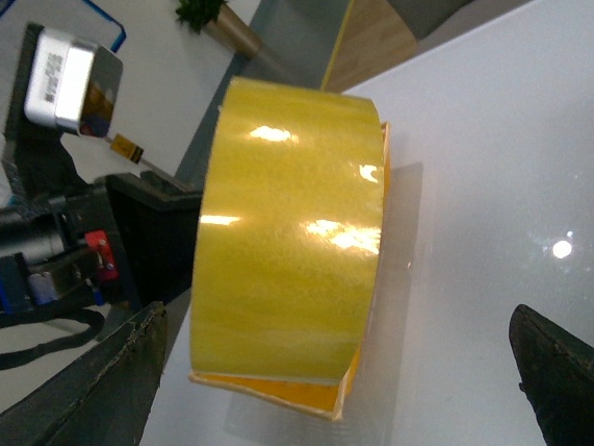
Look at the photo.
Operator: From this vantage point, how far off is the point at column 535, row 35? (Unit: cm)
Robot: 54.1
Operator: Estimate the true distance between the point at column 434, row 90 and the point at column 535, row 35. (Unit: cm)
Robot: 14.9
Operator: The point at column 434, row 90 or the point at column 489, row 93: which one is nearer the camera?
Robot: point at column 489, row 93
Operator: From the point at column 89, row 91, how far is the point at column 489, row 93? (Unit: cm)
Robot: 53.3
Operator: Okay, the point at column 390, row 445 versus the point at column 261, row 295: which one's closer to the camera?
Robot: point at column 261, row 295
Operator: Depth-wise, the point at column 89, row 91 or the point at column 541, row 114: which comes first?
Robot: point at column 89, row 91
Operator: how far is it the point at column 390, row 445 to the point at column 541, row 114
(Unit: cm)
Robot: 40.5
